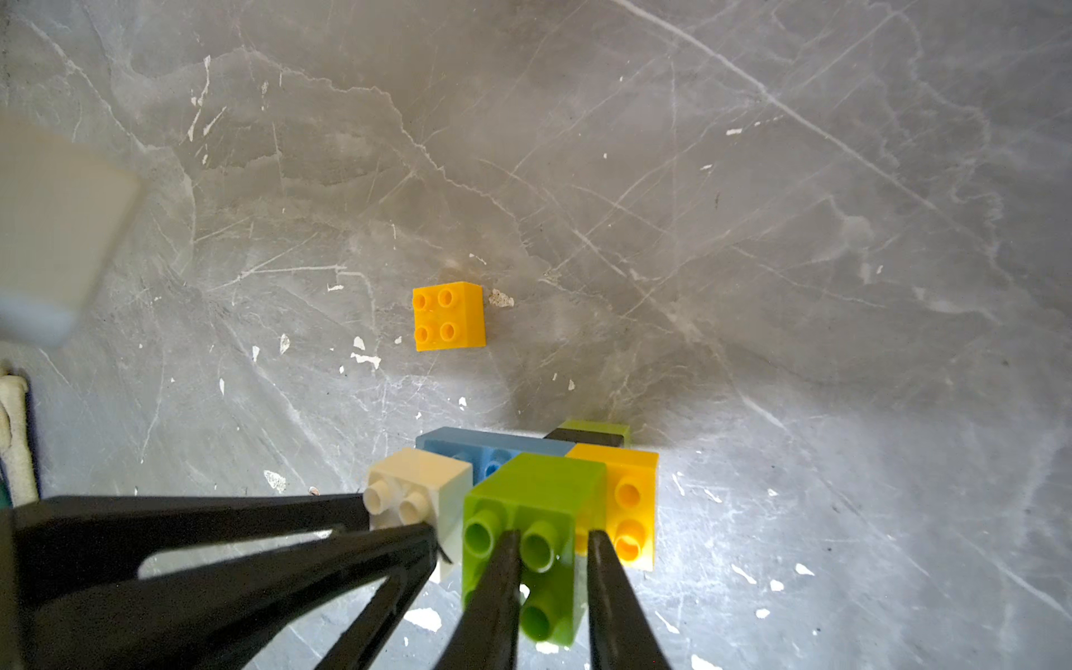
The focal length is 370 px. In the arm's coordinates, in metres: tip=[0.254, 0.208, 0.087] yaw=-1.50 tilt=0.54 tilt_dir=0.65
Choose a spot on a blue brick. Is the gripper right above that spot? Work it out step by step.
Blue brick: at (486, 450)
Where the gripper would land: (552, 549)
Error right in the picture ≈ -0.034 m
Error up in the picture ≈ 0.011 m
Picture right, in the arm's axes = (cos(yaw), sin(yaw)) = (cos(-1.50), sin(-1.50)) = (0.071, -0.997)
Picture up, in the arm's axes = (-sin(yaw), cos(yaw)) = (0.997, 0.071)
Move = error right × picture right + error up × picture up = -0.034 × (0.071, -0.997) + 0.011 × (0.997, 0.071) = (0.009, 0.035) m
Target = tip + move = (0.254, 0.208) + (0.009, 0.035) = (0.263, 0.243) m
Length of the move = √(0.009² + 0.035²) = 0.036 m
Lined up (within 0.02 m)? 0.036 ≥ 0.02, so no
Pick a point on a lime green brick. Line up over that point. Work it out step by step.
Lime green brick: at (545, 494)
Where the gripper would land: (552, 549)
Error right in the picture ≈ -0.001 m
Error up in the picture ≈ 0.013 m
Picture right, in the arm's axes = (cos(yaw), sin(yaw)) = (cos(-1.50), sin(-1.50)) = (0.071, -0.997)
Picture up, in the arm's axes = (-sin(yaw), cos(yaw)) = (0.997, 0.071)
Move = error right × picture right + error up × picture up = -0.001 × (0.071, -0.997) + 0.013 × (0.997, 0.071) = (0.013, 0.002) m
Target = tip + move = (0.254, 0.208) + (0.013, 0.002) = (0.267, 0.210) m
Length of the move = √(0.013² + 0.002²) = 0.013 m
Lined up to begin with (within 0.02 m)? 0.013 < 0.02, so yes
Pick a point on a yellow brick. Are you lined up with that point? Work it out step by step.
Yellow brick: at (448, 305)
Where the gripper would land: (552, 549)
Error right in the picture ≈ -0.074 m
Error up in the picture ≈ 0.061 m
Picture right, in the arm's axes = (cos(yaw), sin(yaw)) = (cos(-1.50), sin(-1.50)) = (0.071, -0.997)
Picture up, in the arm's axes = (-sin(yaw), cos(yaw)) = (0.997, 0.071)
Move = error right × picture right + error up × picture up = -0.074 × (0.071, -0.997) + 0.061 × (0.997, 0.071) = (0.056, 0.078) m
Target = tip + move = (0.254, 0.208) + (0.056, 0.078) = (0.310, 0.286) m
Length of the move = √(0.056² + 0.078²) = 0.096 m
Lined up (within 0.02 m)? 0.096 ≥ 0.02, so no
